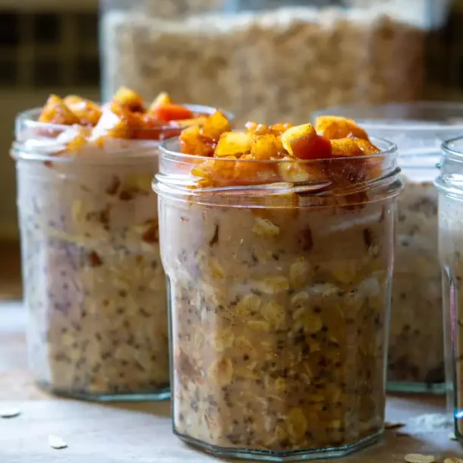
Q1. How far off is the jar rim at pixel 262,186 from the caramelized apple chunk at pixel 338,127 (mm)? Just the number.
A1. 46

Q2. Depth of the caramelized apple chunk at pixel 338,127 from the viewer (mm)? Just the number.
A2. 566

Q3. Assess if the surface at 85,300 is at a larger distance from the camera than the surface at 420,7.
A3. Nope.

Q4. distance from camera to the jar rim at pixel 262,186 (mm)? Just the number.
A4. 534

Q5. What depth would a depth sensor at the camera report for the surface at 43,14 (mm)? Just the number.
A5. 962

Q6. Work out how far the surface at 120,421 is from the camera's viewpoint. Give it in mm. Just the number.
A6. 590

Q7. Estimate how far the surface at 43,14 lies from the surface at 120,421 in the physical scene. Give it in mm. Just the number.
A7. 425

